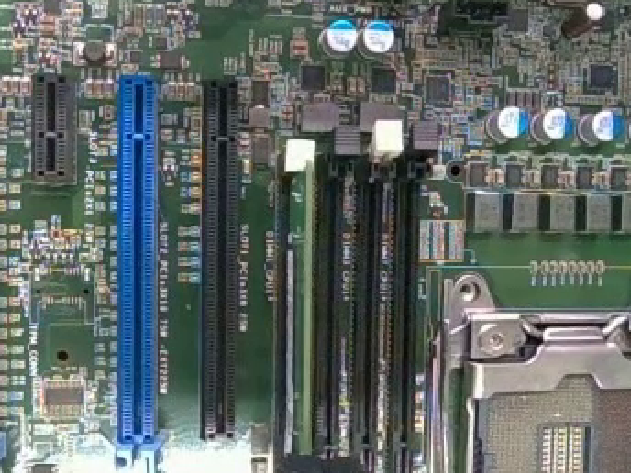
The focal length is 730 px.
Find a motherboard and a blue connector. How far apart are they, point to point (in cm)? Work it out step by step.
Motherboard: pixel (87, 233), depth ≈ 18.4 cm
Blue connector: pixel (136, 88), depth ≈ 17.7 cm
Difference across the image ≈ 3.8 cm
Depth difference = 18.4 - 17.7 = 0.7 cm
Straight-line distance = √(difference across the image² + depth difference²) = √(3.8² + 0.7²) = 3.9 cm
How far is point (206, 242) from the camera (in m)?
0.18
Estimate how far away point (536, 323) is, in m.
0.20
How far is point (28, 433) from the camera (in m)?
0.18
